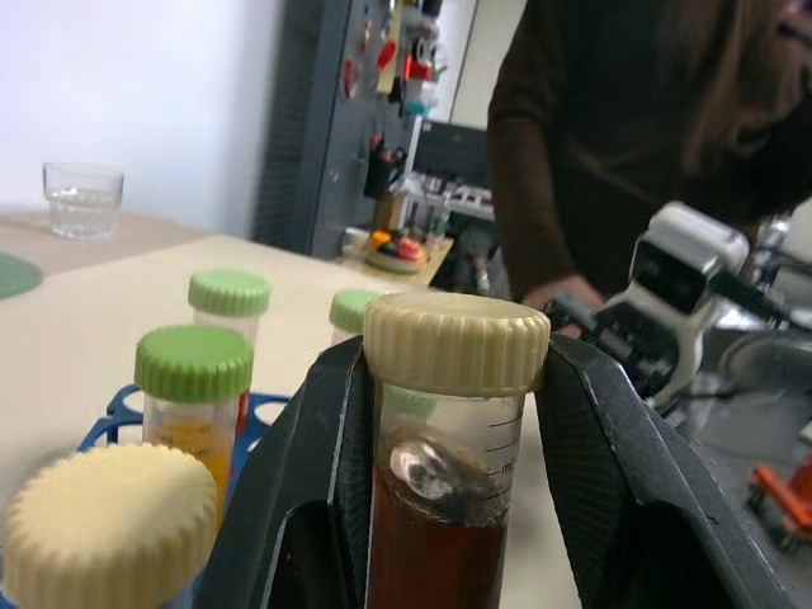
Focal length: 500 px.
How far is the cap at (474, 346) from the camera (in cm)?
8.3
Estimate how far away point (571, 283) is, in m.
0.662
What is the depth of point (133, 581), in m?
0.086
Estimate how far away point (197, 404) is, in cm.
15.6
